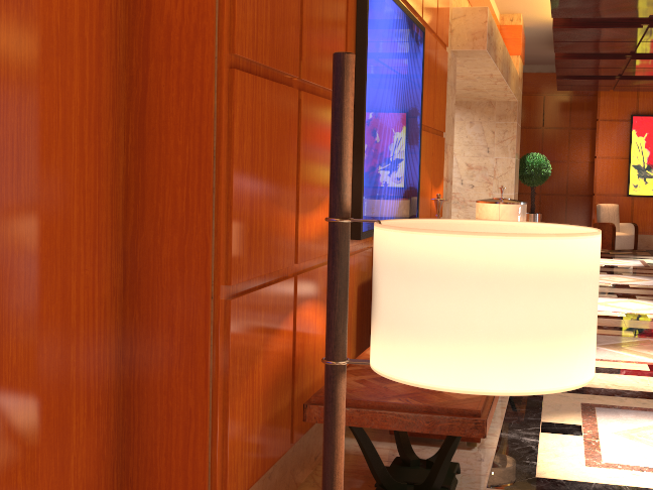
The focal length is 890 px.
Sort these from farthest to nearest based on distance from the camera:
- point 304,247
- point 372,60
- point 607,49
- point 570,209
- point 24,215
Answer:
point 570,209 > point 607,49 > point 372,60 > point 304,247 > point 24,215

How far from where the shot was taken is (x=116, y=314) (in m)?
3.13

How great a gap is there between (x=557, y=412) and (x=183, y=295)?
10.9 feet

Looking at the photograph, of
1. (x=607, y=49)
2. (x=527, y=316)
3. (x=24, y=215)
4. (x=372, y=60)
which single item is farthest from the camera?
(x=607, y=49)

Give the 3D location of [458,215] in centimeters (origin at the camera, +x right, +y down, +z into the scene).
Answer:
(224, -51, 1512)

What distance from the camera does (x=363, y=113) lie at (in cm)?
477

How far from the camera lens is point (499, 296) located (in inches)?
40.9

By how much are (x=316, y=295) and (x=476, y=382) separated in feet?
10.5

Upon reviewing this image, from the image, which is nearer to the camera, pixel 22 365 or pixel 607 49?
pixel 22 365

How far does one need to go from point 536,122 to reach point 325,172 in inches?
707

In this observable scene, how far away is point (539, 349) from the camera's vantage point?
105 cm

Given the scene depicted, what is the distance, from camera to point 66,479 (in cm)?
286

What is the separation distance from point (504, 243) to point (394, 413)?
2.50 metres

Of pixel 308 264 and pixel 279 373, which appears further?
pixel 308 264

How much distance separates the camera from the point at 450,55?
8909mm

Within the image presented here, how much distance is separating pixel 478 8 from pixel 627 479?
18.4 feet

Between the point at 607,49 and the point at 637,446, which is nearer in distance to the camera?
the point at 637,446

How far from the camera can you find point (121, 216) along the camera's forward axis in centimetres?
313

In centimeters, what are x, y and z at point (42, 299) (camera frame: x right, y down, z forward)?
(-84, 16, 269)

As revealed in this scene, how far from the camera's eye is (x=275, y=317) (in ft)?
11.9

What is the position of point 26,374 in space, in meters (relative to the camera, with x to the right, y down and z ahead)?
(-0.86, 0.37, 2.63)

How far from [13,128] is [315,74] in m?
1.80

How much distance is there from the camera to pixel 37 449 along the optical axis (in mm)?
2702
